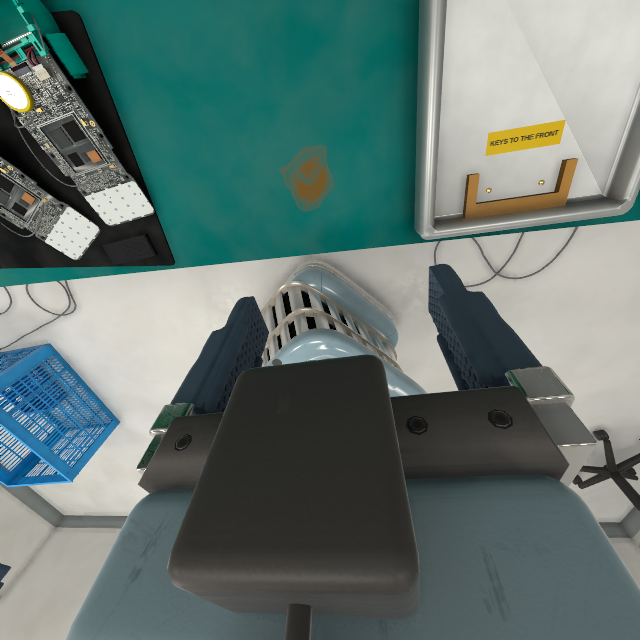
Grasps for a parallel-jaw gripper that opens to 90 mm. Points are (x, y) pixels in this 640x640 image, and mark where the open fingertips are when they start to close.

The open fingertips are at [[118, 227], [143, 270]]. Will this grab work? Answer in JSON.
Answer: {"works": true}

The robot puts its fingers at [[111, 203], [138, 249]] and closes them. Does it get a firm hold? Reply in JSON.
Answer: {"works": false, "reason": "finger_hits_object"}

